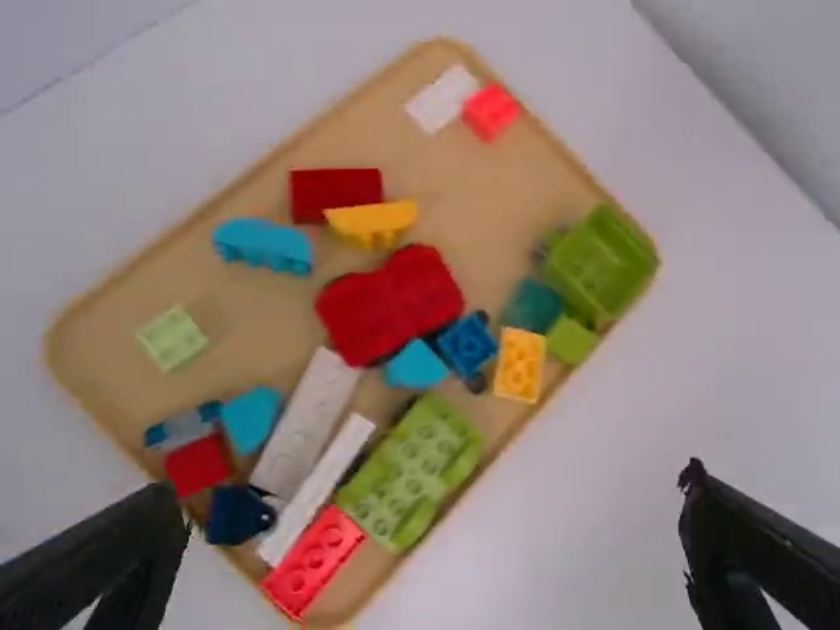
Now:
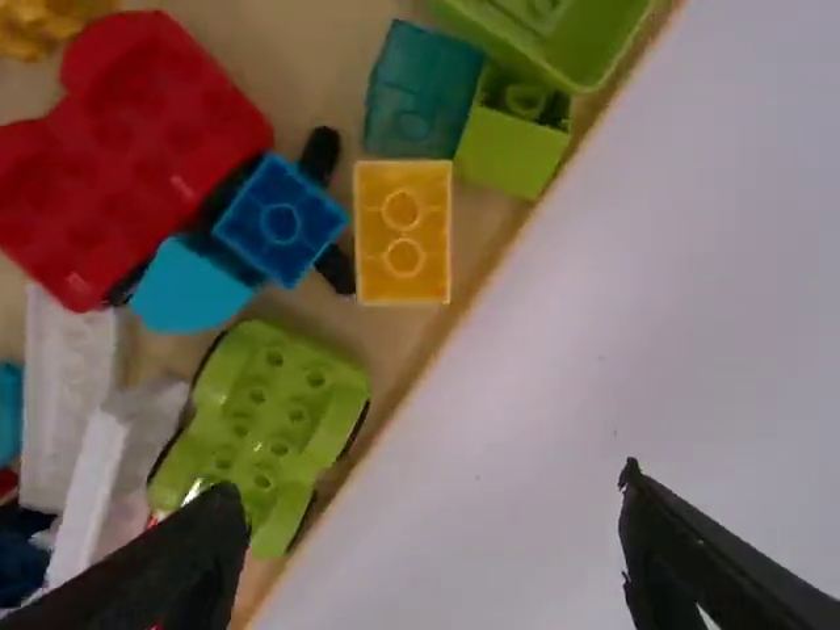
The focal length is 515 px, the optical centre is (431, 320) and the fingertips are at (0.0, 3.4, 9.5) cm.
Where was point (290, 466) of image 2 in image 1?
[430, 485]
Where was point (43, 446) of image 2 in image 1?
[282, 445]
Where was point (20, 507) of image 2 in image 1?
[249, 482]
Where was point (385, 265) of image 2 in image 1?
[508, 378]
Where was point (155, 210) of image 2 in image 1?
[409, 325]
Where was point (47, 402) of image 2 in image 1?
[296, 418]
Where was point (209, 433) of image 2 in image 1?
[390, 454]
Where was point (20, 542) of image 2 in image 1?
[258, 498]
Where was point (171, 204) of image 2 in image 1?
[418, 324]
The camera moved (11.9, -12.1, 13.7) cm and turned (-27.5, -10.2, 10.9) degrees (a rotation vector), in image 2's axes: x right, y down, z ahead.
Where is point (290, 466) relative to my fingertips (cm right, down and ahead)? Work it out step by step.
Same point in image 1: (430, 485)
Lens distortion: small
With the camera's turn undone = (430, 485) rotated by (27.5, 10.2, -10.9) degrees = (530, 221)
Parallax in y = 221 − 466 = -245 px
Pixels from centre = 221 − 320 = -99 px
Depth = (focal length × move down − pixels from centre × move ahead) / parallax = (515 × (-12.1) − (-99) × 13.7) / (-245) = (-6231.5 − (-1356.3)) / (-245) = -4875.2 / (-245) = 19.9 cm
Right of the camera = (x − centre x) × depth / focal length = (290 − 431) × 19.9 / 515 = -5.4 cm
Down from the camera = (y − centre y) × depth / focal length = (466 − 320) × 19.9 / 515 = 5.6 cm
Offset = (right, down, depth) − fingertips = (-5.4, 5.6, 19.9) − (0.0, 3.4, 9.5) = (-5.4, 2.2, 10.4) cm
Is that point where the fingertips would close? no
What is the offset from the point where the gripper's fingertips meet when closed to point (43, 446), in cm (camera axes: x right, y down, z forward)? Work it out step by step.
Same point in image 1: (282, 445)
Lens distortion: small
With the camera's turn undone = (282, 445) rotated by (27.5, 10.2, -10.9) degrees = (381, 210)
Parallax in x = 381 − 43 = 338 px
Pixels from centre = 381 − 431 = -50 px
Depth = (focal length × move right − pixels from centre × move ahead) / parallax = (515 × 11.9 − (-50) × 13.7) / 338 = (6128.5 − (-685)) / 338 = 6813.5 / 338 = 20.2 cm
Right of the camera ≈ -15.4 cm
Down from the camera ≈ 5.1 cm
Offset = (right, down, depth) − fingertips = (-15.4, 5.1, 20.2) − (0.0, 3.4, 9.5) = (-15.4, 1.7, 10.7) cm
Is that point where the fingertips would close? no
